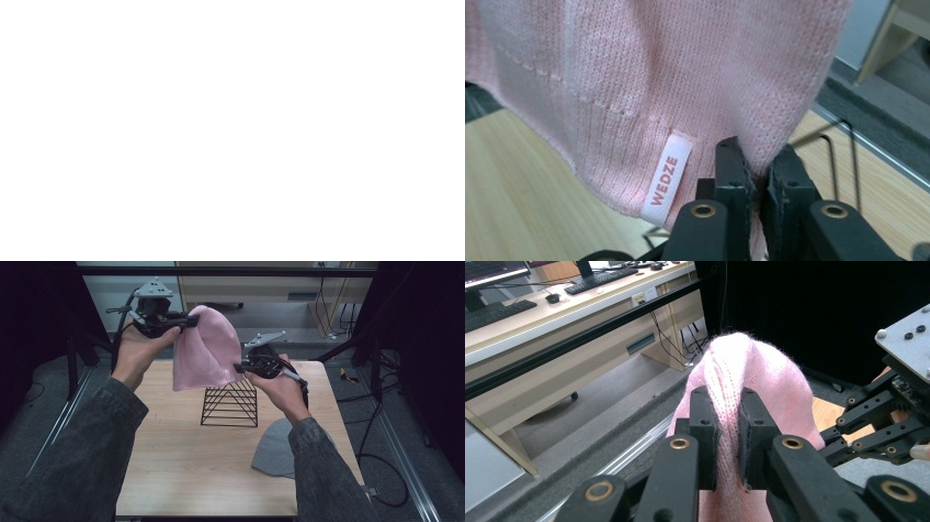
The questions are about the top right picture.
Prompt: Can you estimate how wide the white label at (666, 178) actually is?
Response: About 0.4 in, judging by the image.

